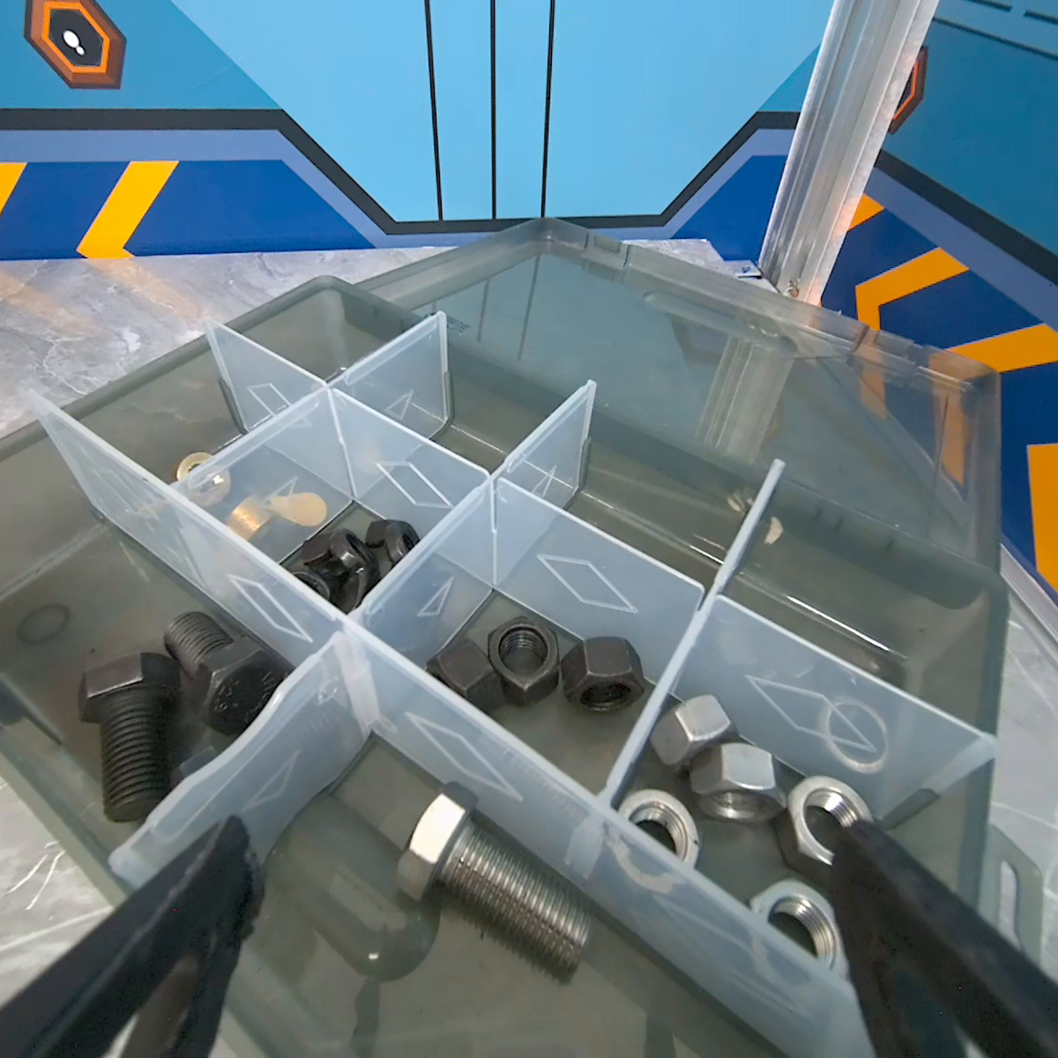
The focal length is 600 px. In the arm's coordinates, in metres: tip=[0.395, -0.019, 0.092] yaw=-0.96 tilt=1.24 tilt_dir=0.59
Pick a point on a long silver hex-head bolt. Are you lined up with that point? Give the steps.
Long silver hex-head bolt: at (516, 897)
Spot straight below the gripper: (523, 951)
Error right in the picture ≈ -0.002 m
Error up in the picture ≈ 0.009 m
Picture right, in the arm's axes = (cos(yaw), sin(yaw)) = (cos(-0.96), sin(-0.96)) = (0.574, -0.819)
Picture up, in the arm's axes = (-sin(yaw), cos(yaw)) = (0.819, 0.574)
Move = error right × picture right + error up × picture up = -0.002 × (0.574, -0.819) + 0.009 × (0.819, 0.574) = (0.006, 0.007) m
New position = tip + move = (0.395, -0.019) + (0.006, 0.007) = (0.401, -0.012) m
Length of the move = √(0.006² + 0.007²) = 0.009 m
Lined up (within 0.02 m)? 0.009 < 0.02, so yes
